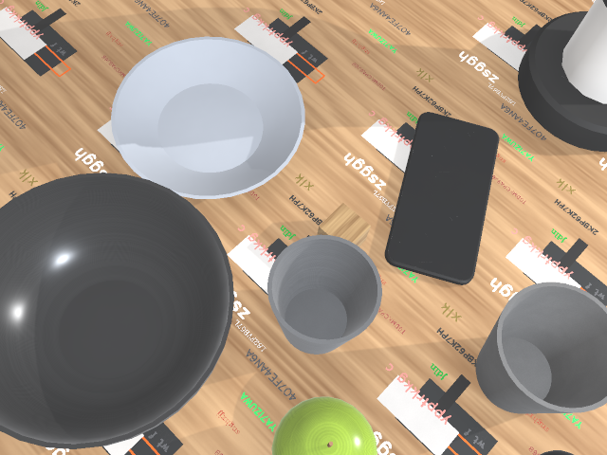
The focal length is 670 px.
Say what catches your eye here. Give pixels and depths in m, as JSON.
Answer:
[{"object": "phone", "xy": [443, 199], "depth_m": 0.554}, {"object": "bowl", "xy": [106, 309], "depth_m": 0.502}, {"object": "cup", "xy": [323, 292], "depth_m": 0.519}]

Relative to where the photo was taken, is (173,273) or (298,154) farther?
(298,154)

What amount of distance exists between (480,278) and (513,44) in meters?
0.244

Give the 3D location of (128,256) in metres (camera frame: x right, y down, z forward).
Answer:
(-0.134, 0.022, 0.513)

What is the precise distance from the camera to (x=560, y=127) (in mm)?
580

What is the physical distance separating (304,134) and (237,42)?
10.0cm

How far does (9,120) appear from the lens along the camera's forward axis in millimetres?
567

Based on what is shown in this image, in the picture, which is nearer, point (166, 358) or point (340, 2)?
point (166, 358)

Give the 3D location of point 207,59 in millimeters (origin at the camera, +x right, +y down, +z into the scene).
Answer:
(-84, -148, 588)

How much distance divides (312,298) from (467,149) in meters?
0.190

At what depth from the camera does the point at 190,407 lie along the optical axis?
1.578ft

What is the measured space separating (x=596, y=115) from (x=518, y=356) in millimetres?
218

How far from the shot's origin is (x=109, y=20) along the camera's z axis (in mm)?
617

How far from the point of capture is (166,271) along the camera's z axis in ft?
1.668

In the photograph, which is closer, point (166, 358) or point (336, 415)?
point (336, 415)

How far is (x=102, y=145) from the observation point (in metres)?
0.563

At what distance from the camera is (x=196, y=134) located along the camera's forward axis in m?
0.569

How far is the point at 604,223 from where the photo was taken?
56.5cm
